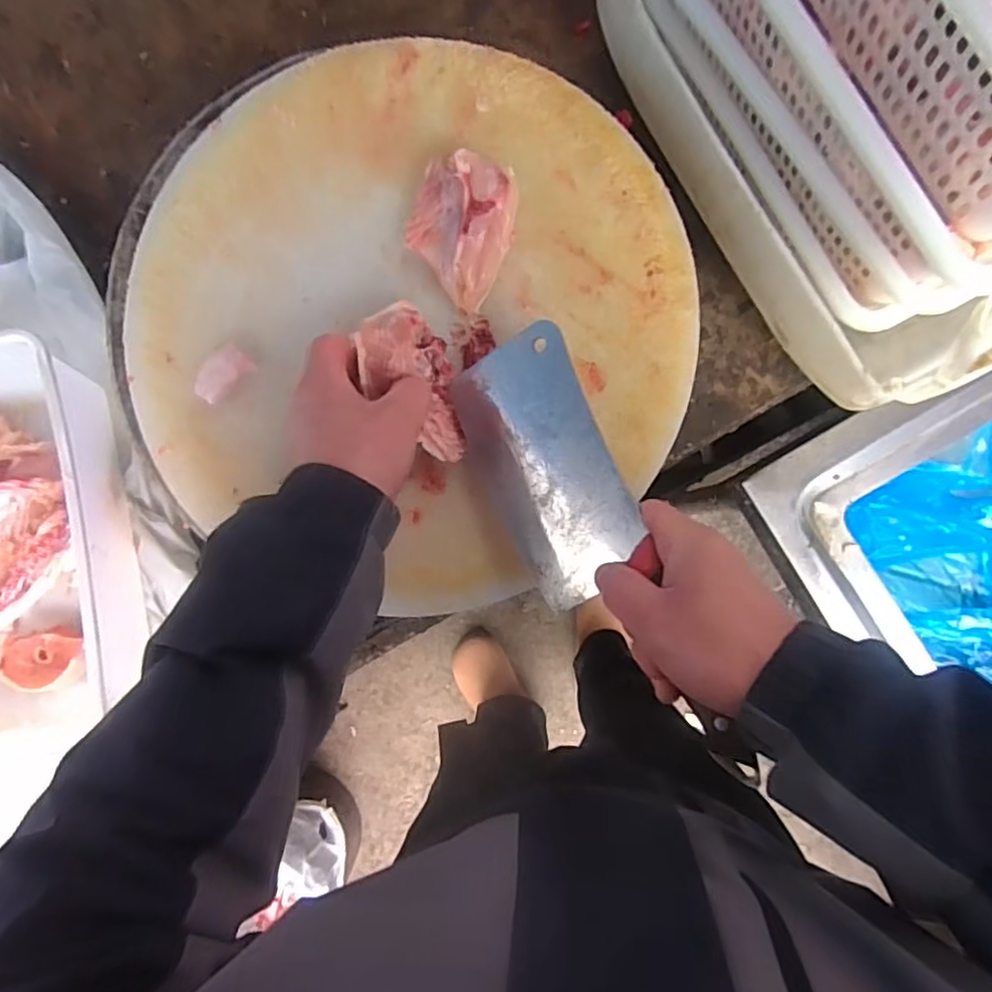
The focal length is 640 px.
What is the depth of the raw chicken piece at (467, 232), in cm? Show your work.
Endpoints: (508, 170), (452, 304)
True span ≈ 10.1 cm
Span in the image = √((508 - 452)² + (304 - 170)²) = 145 px
Distance from the camera = focal length × true span / span in the image = 640 × 10.1 / 145 = 44.6 cm
